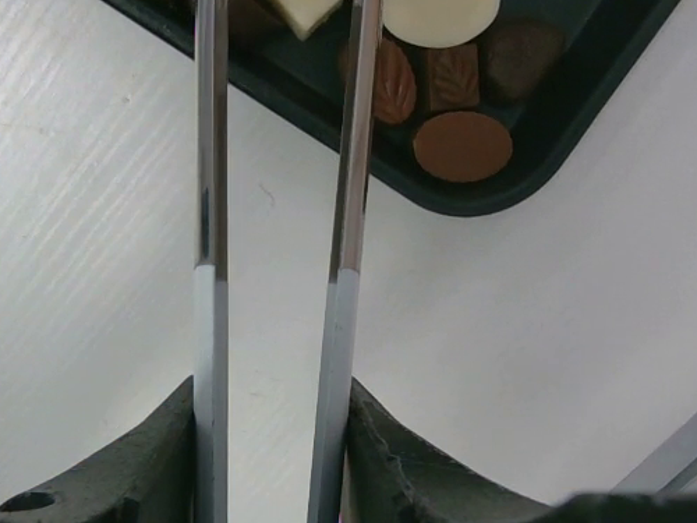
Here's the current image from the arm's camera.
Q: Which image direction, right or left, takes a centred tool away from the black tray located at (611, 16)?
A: Left
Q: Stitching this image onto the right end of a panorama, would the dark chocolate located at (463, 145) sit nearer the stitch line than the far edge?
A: No
